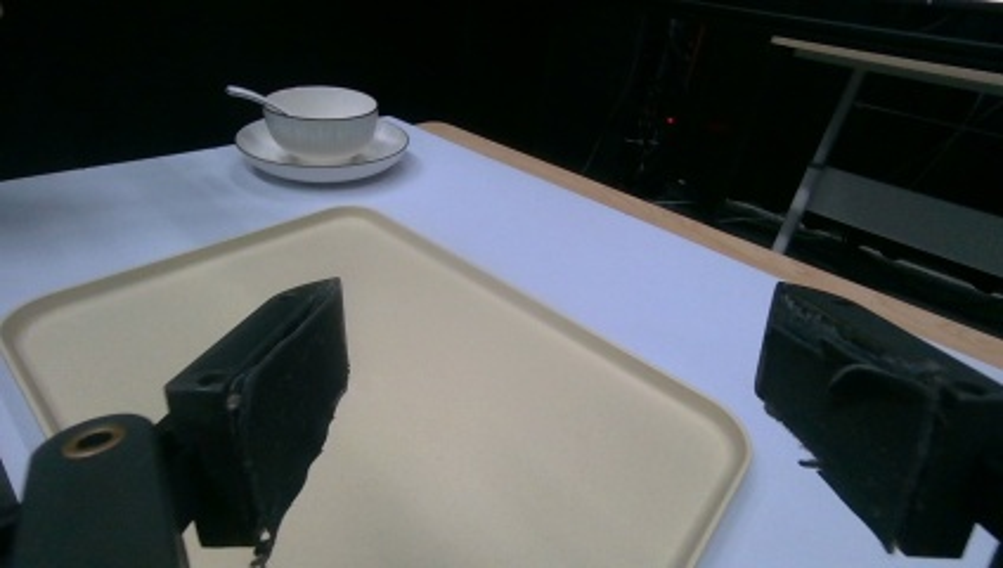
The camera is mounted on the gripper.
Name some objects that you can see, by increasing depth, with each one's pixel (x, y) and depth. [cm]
- beige tray: [476, 424]; 28.4 cm
- white saucer: [389, 145]; 57.3 cm

